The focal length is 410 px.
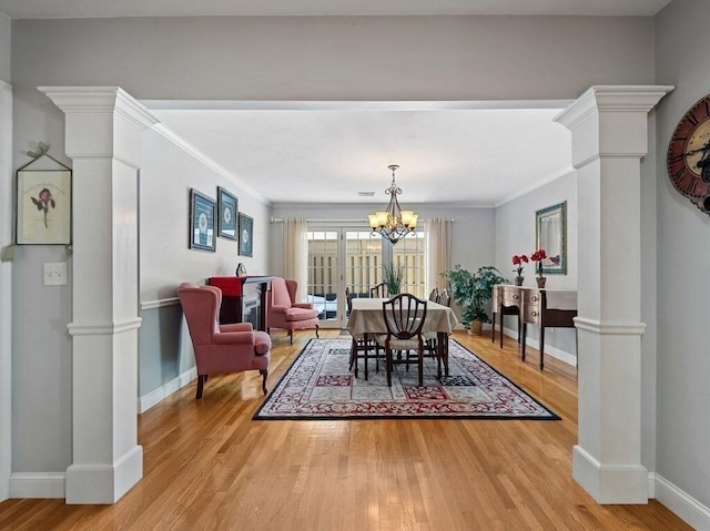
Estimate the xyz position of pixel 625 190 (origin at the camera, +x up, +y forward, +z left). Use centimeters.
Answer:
(38, 209, -137)

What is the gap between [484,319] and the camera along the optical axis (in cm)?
723

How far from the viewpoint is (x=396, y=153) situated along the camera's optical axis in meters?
4.49

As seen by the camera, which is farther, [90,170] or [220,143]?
[220,143]

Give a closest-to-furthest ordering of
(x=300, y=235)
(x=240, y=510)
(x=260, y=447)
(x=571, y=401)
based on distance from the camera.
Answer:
(x=240, y=510), (x=260, y=447), (x=571, y=401), (x=300, y=235)

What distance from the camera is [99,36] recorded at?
2195 mm

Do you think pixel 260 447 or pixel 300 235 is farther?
pixel 300 235

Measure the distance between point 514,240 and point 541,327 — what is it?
8.12 feet

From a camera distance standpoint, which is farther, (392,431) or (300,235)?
(300,235)

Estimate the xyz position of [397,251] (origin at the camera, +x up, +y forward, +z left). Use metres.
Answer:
(0.28, 8.12, -0.84)

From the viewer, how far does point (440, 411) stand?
3.34m

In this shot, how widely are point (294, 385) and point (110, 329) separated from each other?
2290 millimetres

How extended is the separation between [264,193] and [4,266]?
16.2 feet

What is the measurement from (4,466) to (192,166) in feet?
10.3

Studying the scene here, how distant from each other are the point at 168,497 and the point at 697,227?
113 inches

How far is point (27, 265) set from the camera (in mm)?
2172

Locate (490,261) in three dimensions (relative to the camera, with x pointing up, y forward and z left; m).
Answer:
(0.08, 7.88, -2.59)

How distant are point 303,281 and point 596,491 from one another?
6.35 metres

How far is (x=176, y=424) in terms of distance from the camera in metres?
3.13

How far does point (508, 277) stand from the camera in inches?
285

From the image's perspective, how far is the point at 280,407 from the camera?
3459 mm

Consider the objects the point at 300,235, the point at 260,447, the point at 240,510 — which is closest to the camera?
the point at 240,510

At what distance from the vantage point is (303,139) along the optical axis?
13.3 feet
